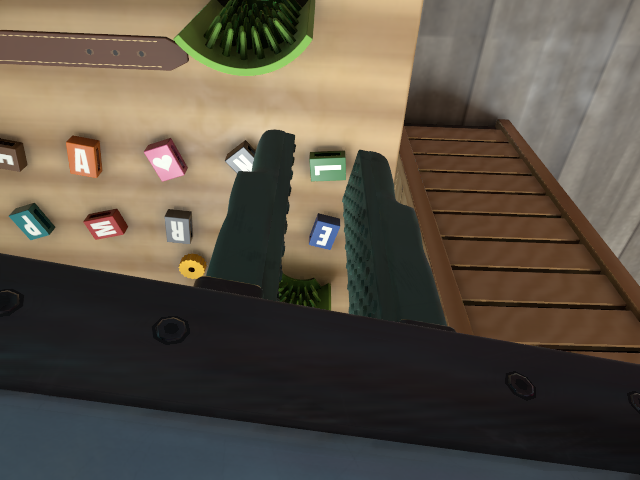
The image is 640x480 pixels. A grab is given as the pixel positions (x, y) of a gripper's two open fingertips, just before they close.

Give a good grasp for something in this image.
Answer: [[14, 225], [55, 213]]

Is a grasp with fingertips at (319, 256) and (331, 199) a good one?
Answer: Yes

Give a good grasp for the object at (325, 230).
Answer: [[301, 224], [347, 234]]

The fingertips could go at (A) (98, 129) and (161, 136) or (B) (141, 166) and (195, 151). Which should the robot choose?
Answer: B

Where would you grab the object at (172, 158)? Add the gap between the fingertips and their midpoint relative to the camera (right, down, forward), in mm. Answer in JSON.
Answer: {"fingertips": [[144, 165], [191, 150]], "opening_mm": 46, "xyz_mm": [-129, -69, 381]}

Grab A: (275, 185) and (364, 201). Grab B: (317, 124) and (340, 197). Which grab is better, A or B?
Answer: B

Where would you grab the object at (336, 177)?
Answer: [[327, 139], [328, 185]]

